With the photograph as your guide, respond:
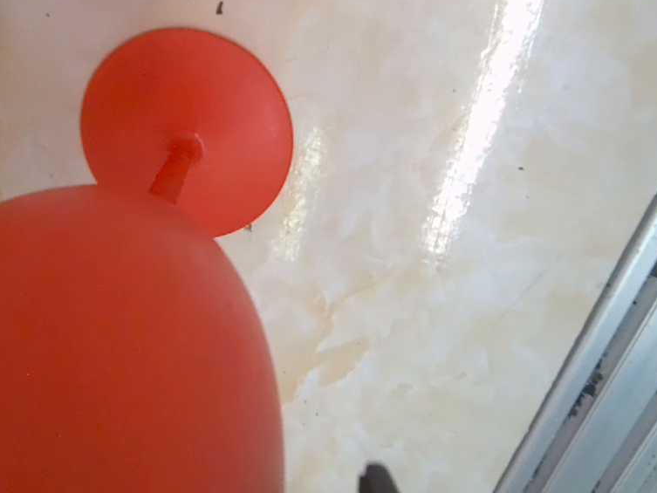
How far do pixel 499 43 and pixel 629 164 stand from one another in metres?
0.07

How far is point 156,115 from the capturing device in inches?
7.69

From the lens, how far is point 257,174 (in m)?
0.21

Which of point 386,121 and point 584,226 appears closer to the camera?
point 386,121

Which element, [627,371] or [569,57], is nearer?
[569,57]

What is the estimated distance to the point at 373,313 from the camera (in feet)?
0.80

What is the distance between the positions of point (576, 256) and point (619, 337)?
0.04 metres

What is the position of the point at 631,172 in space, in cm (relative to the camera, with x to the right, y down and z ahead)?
(10.8, -2.6, 21.4)

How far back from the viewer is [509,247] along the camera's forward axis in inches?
9.00

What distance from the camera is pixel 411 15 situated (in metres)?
0.18

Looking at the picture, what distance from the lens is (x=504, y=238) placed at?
0.744 feet

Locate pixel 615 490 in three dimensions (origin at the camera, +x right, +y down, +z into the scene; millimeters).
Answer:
(131, 102, 293)

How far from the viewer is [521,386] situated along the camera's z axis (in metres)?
0.26

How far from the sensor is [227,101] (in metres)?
0.19

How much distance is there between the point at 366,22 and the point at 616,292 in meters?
0.14

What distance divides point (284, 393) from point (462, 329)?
8.0 centimetres

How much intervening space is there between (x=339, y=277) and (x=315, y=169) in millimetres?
45

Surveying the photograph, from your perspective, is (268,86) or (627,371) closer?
(268,86)

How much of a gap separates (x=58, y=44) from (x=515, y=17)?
15.1 centimetres

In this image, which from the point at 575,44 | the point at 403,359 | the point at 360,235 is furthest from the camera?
the point at 403,359

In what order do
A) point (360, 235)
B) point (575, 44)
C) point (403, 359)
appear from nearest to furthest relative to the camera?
point (575, 44)
point (360, 235)
point (403, 359)

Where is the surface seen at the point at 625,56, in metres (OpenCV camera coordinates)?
(0.098, -0.060, 0.193)

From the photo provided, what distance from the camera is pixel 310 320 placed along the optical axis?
0.802 ft
